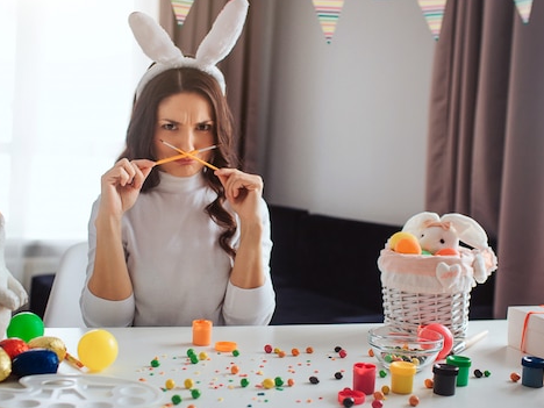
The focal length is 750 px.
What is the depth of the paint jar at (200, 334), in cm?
134.5
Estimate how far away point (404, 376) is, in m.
1.12
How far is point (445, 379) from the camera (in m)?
1.12
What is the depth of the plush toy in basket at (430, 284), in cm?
137.0
